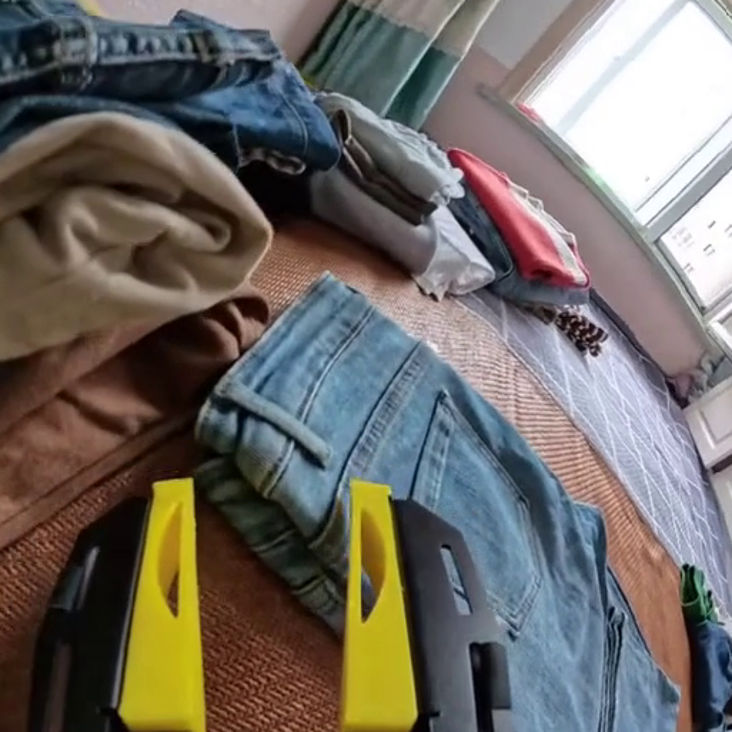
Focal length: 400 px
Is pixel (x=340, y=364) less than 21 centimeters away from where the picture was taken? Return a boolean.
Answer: False
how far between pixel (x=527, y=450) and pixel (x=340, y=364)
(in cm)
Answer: Around 32.5 centimeters, point to point.
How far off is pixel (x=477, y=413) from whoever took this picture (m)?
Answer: Roughly 0.559 meters from the viewpoint.
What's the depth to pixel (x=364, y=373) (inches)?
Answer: About 17.8 inches from the camera.
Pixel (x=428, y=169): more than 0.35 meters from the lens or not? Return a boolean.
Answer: True
